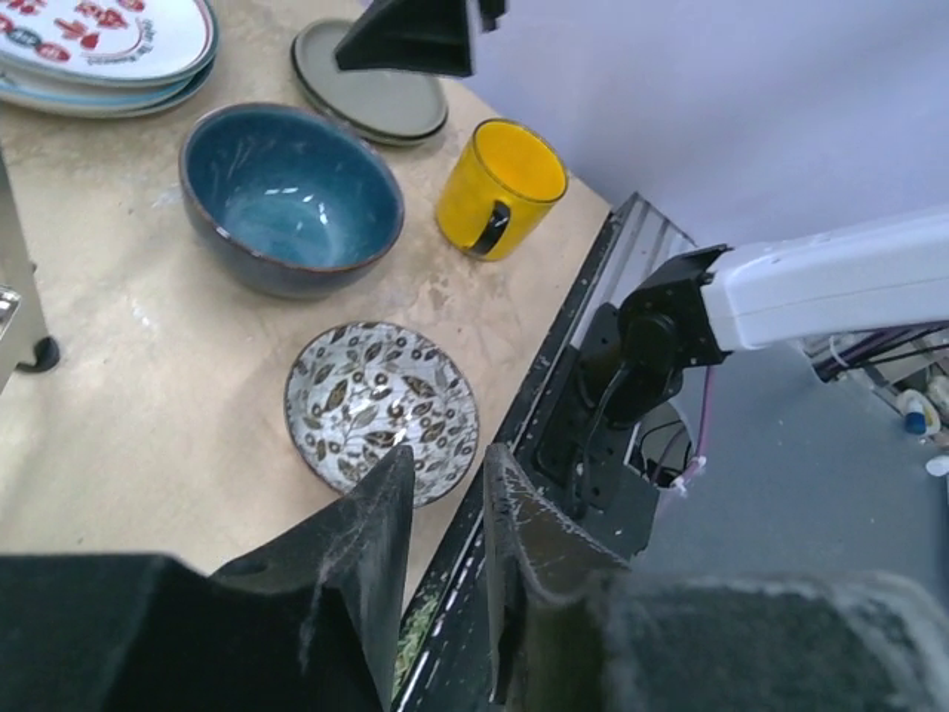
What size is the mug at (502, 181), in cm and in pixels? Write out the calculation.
True size ≈ 11.6 cm
Edges: (451, 242), (540, 137)
Apparent size = sqrt((540 - 451)^2 + (242 - 137)^2) = 138 px
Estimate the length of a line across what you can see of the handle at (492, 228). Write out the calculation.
True size ≈ 4.6 cm
Edges: (478, 255), (506, 204)
Apparent size = sqrt((506 - 478)^2 + (255 - 204)^2) = 58 px
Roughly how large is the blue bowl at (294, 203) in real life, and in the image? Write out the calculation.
True size ≈ 14.1 cm
Edges: (206, 116), (364, 274)
Apparent size = sqrt((364 - 206)^2 + (274 - 116)^2) = 223 px
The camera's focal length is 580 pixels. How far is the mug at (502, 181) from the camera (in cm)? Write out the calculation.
Distance from the camera = focal length * true size / apparent size = 580 * 11.6 / 138 = 48.8 cm
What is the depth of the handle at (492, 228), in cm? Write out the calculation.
Distance from the camera = focal length * true size / apparent size = 580 * 4.6 / 58 = 46.0 cm
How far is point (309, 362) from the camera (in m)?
0.33
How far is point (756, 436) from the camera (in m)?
0.57
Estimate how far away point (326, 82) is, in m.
0.50
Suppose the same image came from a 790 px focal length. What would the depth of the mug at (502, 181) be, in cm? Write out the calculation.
Distance from the camera = focal length * true size / apparent size = 790 * 11.6 / 138 = 66.4 cm
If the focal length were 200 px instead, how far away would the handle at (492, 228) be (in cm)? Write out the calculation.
Distance from the camera = focal length * true size / apparent size = 200 * 4.6 / 58 = 15.9 cm
